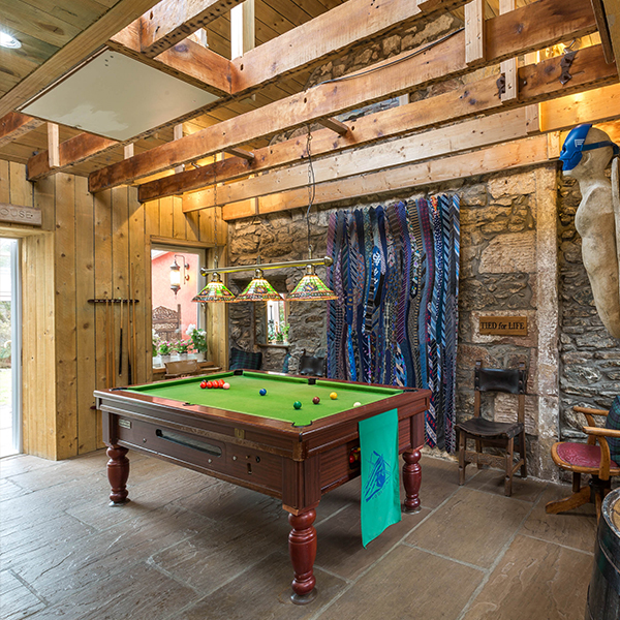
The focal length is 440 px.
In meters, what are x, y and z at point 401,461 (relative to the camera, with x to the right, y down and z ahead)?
(0.80, 1.32, 3.84)

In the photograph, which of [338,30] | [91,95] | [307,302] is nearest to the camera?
[338,30]

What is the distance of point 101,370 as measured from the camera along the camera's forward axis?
4.46 meters

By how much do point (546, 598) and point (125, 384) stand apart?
13.3 ft

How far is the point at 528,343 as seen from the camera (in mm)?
3578

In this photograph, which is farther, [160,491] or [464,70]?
[160,491]

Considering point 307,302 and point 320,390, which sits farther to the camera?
point 307,302

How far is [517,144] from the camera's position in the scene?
139 inches

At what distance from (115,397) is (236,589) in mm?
1478

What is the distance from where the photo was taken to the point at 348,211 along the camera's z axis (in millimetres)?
4566

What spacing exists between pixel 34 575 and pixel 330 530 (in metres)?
1.65

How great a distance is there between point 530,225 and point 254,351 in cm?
345

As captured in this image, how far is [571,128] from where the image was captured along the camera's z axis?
3.04m

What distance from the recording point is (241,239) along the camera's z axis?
5656mm

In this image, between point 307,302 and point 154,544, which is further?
point 307,302

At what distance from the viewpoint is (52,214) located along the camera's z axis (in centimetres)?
412

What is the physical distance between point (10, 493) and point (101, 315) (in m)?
1.75

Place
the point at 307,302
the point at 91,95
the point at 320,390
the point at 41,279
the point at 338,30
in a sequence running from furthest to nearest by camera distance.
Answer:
the point at 307,302
the point at 41,279
the point at 320,390
the point at 91,95
the point at 338,30

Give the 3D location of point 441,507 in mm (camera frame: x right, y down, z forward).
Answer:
(920, 1381, 3066)

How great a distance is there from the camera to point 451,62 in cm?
214

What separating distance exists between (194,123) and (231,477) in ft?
13.1

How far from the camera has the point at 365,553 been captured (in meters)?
2.50

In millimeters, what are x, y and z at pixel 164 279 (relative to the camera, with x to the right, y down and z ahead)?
(-1823, -383, 5516)
